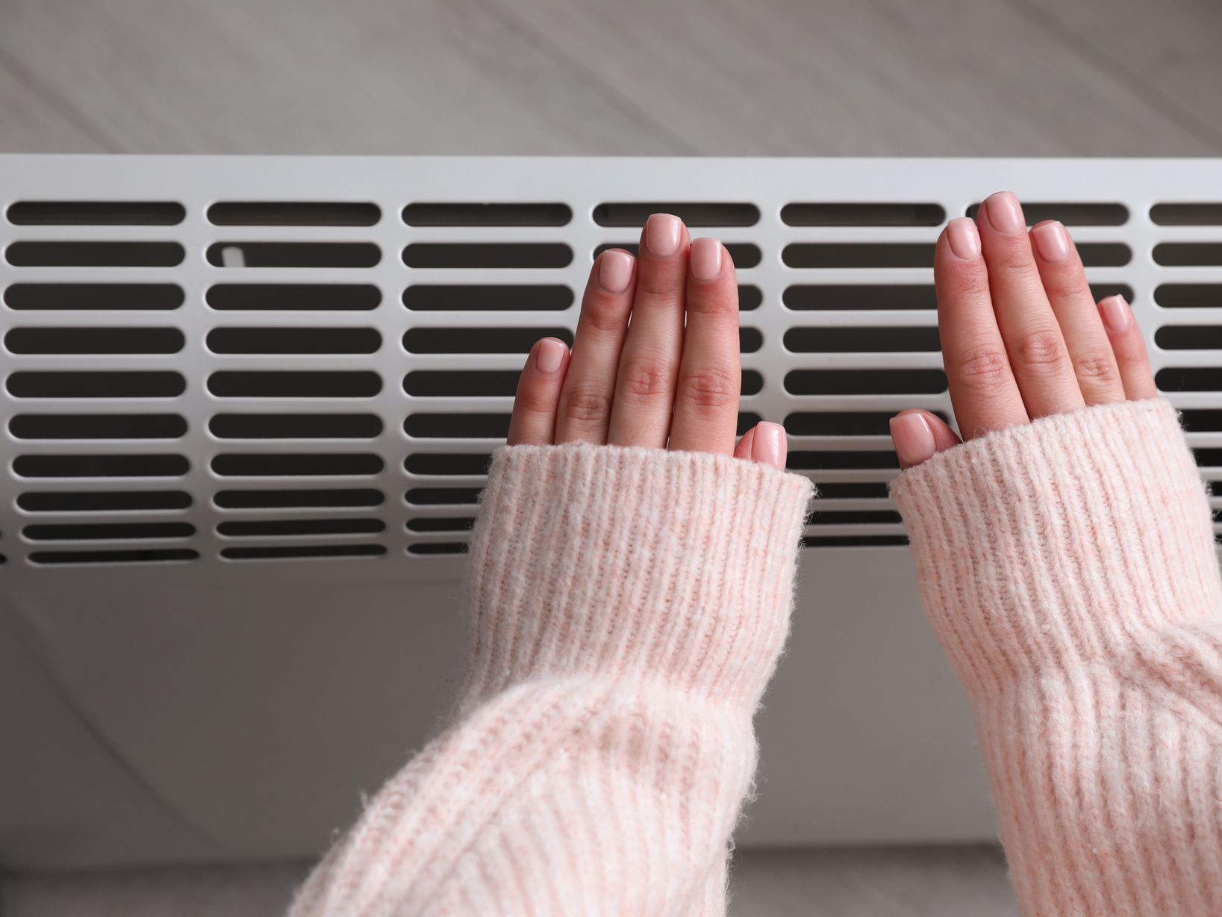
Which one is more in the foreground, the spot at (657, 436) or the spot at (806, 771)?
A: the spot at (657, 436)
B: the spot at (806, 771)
A
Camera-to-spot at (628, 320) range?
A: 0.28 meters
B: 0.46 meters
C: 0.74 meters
B
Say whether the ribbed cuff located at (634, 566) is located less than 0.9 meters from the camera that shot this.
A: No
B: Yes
B
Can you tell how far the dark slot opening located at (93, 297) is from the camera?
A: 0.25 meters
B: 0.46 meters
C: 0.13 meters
B
